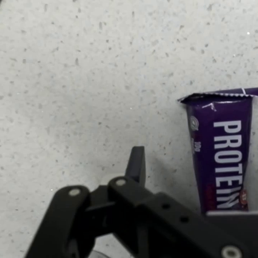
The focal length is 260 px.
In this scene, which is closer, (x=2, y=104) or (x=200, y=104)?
(x=200, y=104)

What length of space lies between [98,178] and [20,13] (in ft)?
0.404

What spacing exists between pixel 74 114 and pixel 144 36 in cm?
7.3

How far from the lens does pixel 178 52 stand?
16.3cm

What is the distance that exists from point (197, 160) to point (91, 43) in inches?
3.98

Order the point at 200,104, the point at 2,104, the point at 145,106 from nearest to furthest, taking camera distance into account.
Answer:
the point at 200,104 → the point at 145,106 → the point at 2,104

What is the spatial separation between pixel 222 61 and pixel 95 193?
11.0cm

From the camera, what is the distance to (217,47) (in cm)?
15.7

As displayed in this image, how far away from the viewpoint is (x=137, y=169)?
13.2 cm

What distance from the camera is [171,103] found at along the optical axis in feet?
0.570

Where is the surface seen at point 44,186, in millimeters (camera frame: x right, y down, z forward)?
(-64, 44, 214)

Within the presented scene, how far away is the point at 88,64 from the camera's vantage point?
0.178 metres

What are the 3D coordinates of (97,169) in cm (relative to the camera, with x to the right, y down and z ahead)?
(-2.3, 3.0, 20.1)

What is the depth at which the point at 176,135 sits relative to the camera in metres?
0.180

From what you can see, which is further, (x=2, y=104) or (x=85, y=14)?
(x=2, y=104)

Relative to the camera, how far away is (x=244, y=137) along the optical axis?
154 mm

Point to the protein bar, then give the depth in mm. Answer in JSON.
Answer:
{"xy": [221, 143], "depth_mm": 155}

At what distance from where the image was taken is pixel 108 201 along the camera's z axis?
0.113 metres
